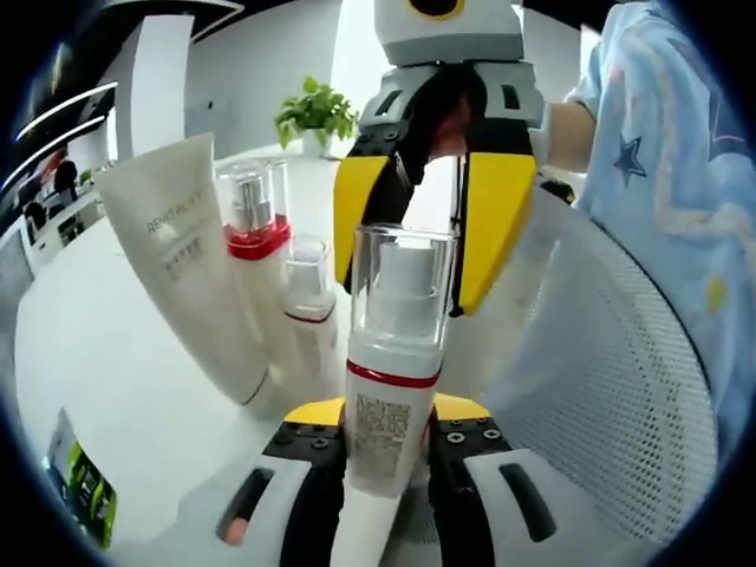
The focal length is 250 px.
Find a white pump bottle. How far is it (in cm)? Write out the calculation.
Pixel: (386, 397)
Edge pixels: (347, 357), (441, 368)
Span in pixels = √((441 - 347)² + (368 - 357)²) = 95 px
Actual span ≈ 2.8 cm
Distance = focal length × actual span / span in pixels = 250 × 2.8 / 95 = 7.4 cm
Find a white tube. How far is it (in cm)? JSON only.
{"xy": [177, 260], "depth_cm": 7.4}
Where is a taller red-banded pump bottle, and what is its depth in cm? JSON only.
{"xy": [254, 235], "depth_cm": 11.8}
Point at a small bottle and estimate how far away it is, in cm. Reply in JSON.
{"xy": [308, 318], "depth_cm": 14.1}
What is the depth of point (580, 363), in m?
0.129
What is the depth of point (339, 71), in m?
1.777
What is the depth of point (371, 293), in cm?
7.0
